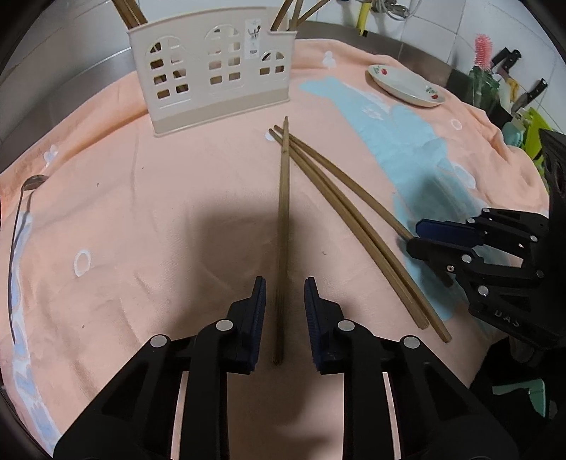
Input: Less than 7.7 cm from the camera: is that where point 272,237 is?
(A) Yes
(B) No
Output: B
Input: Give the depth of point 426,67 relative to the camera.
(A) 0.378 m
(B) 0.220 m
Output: A
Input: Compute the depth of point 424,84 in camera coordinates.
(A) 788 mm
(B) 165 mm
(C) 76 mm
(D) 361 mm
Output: D
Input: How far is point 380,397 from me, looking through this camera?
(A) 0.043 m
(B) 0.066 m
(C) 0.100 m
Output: A
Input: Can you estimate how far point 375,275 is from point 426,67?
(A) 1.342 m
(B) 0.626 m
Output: B
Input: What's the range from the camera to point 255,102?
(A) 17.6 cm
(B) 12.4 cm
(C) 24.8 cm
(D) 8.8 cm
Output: C
